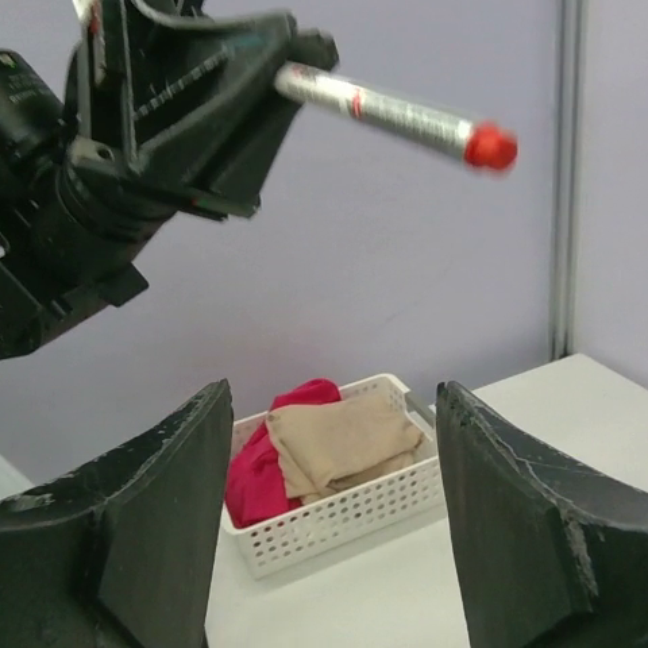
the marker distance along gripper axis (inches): 3
